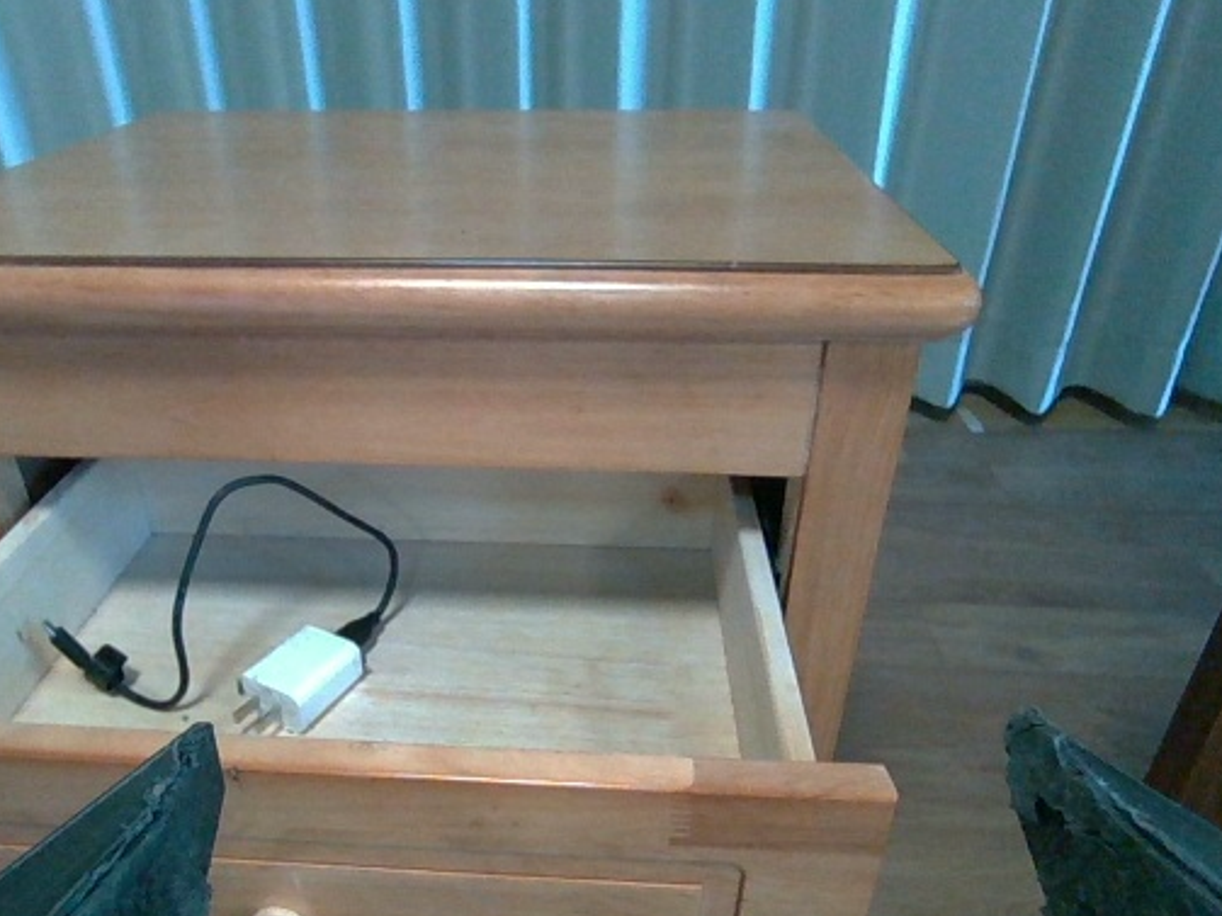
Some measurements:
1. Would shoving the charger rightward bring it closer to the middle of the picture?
yes
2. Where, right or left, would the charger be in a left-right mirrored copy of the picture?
right
